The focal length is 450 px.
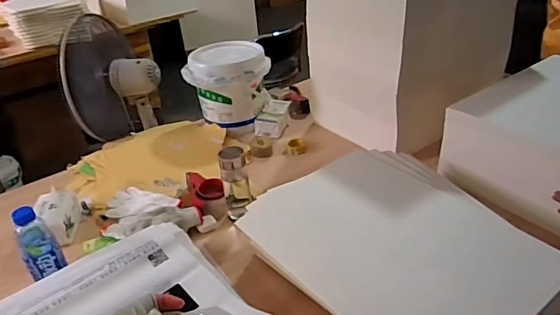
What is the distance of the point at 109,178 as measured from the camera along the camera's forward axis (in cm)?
125.7

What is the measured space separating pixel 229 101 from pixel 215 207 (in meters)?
0.408

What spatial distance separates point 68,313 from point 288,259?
0.386 metres

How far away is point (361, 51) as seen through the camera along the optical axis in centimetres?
122.6

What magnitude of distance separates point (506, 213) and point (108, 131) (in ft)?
4.034

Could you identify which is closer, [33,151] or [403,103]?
[403,103]

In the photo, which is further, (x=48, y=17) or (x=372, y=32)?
(x=48, y=17)

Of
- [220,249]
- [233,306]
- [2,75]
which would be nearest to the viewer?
[233,306]

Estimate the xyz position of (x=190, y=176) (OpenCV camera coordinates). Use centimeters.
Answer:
(-23.6, 5.0, 118.4)

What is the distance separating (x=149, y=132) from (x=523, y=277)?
108.7 centimetres

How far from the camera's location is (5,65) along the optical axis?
86.83 inches

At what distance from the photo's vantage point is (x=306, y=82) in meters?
1.513

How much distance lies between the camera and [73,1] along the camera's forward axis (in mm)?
2354

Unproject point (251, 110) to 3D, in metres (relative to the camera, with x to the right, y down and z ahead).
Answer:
(-0.091, -0.152, 1.431)

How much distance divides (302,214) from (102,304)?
40.9cm

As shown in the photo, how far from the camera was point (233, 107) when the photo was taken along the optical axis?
1.390m

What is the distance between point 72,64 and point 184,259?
88.0cm

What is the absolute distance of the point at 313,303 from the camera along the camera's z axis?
880mm

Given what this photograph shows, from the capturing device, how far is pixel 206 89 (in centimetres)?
137.0

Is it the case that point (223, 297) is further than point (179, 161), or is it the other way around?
point (179, 161)

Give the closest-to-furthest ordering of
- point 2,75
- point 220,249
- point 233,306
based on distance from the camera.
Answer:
point 233,306, point 220,249, point 2,75

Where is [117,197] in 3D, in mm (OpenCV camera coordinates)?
(-419, 104, 1156)

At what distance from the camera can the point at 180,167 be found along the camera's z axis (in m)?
1.284
